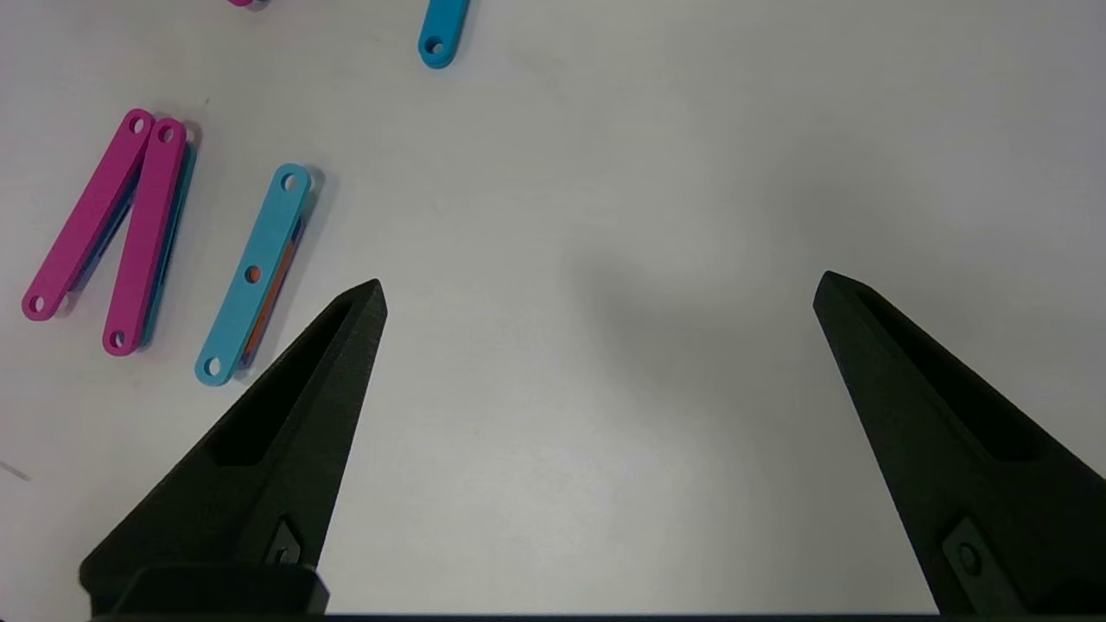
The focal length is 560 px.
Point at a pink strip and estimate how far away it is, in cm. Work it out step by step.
Position in the image: (90, 217)
Edge pixels: (32, 320), (149, 113)
Apparent size = √((149 - 32)² + (320 - 113)²) = 238 px
Actual size ≈ 12.9 cm
Depth = focal length · actual size / apparent size = 560 · 12.9 / 238 = 30.4 cm
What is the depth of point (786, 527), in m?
0.23
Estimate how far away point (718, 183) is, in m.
0.26
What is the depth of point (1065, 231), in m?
0.23
